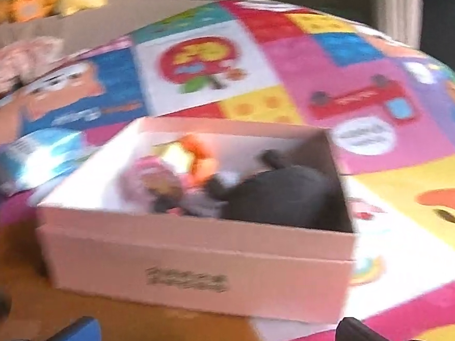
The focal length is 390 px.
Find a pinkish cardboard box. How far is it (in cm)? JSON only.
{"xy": [103, 244], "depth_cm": 23.3}
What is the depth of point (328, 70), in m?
0.535
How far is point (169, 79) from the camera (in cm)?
55.5
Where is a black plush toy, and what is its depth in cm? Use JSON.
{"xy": [290, 195], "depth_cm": 24.6}
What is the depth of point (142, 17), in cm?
120.9
